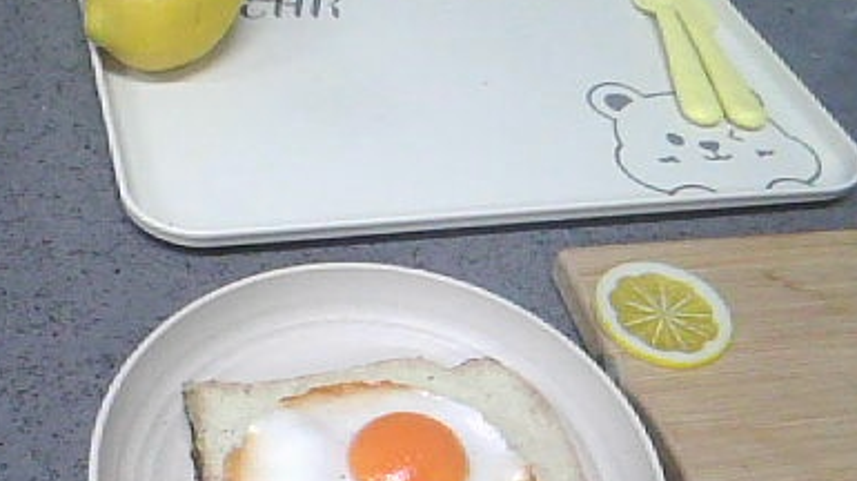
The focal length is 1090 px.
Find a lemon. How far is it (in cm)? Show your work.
Pixel: (662, 312)
Endpoints: (597, 292), (730, 336)
Size in the image = √((730 − 597)² + (336 − 292)²) = 140 px
True size ≈ 6.0 cm
Distance = focal length × true size / size in the image = 1090 × 6.0 / 140 = 46.7 cm
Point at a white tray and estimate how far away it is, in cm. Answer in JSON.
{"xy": [439, 74], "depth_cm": 58.8}
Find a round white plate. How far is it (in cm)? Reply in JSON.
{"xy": [301, 319], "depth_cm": 43.5}
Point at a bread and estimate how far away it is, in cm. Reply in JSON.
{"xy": [221, 408], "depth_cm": 38.6}
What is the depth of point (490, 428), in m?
0.39
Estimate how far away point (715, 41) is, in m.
0.64
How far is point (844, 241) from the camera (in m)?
0.52
